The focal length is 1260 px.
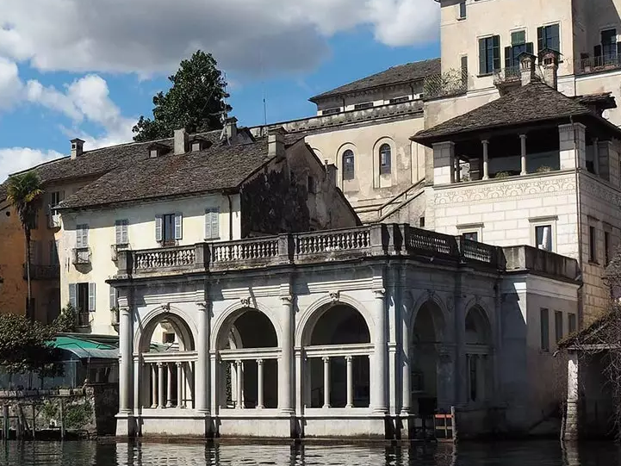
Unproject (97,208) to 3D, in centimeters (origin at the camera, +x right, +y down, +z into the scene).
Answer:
(-1028, -116, 6083)

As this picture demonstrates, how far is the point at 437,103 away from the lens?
2826 inches

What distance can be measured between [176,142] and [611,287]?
26628mm

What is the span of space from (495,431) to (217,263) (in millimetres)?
11368

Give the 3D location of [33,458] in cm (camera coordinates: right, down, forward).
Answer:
(-885, 718, 4061)

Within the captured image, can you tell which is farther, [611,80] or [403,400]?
[611,80]

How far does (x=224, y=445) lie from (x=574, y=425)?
1173 centimetres

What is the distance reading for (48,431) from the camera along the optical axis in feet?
166

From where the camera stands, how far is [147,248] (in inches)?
2104

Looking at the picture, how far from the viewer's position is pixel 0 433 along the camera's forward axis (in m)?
52.2

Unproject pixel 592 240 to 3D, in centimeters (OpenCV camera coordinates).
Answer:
(1101, 28, 5001)

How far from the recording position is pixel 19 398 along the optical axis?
5198 centimetres

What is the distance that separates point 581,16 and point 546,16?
6.31 feet

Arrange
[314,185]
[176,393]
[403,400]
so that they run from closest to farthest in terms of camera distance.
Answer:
1. [403,400]
2. [176,393]
3. [314,185]

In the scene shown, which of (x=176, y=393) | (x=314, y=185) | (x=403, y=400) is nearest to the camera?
(x=403, y=400)

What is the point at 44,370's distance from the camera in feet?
178

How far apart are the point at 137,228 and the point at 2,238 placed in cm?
1382

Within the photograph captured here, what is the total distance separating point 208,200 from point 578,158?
54.8 feet

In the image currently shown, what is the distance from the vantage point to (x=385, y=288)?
40889 millimetres

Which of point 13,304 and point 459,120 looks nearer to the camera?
point 459,120

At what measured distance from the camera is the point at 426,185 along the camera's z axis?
203 feet

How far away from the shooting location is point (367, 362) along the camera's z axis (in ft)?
149

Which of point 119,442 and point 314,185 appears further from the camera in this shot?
point 314,185
